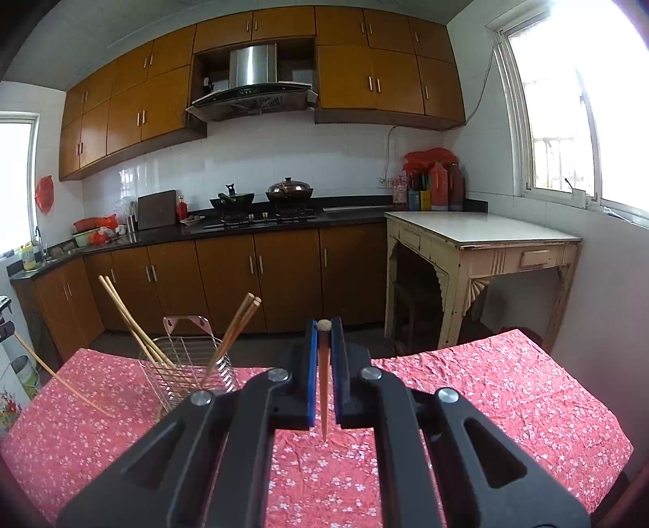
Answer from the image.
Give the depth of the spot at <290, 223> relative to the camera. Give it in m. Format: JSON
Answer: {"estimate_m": 1.398}
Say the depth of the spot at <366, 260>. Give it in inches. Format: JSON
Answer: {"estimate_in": 58.6}
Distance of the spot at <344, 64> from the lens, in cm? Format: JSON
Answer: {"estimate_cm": 126.8}
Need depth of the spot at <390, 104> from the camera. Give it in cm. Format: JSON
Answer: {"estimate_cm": 138.4}
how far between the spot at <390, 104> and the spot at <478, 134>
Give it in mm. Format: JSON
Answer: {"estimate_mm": 680}
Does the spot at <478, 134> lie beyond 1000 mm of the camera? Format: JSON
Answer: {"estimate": true}
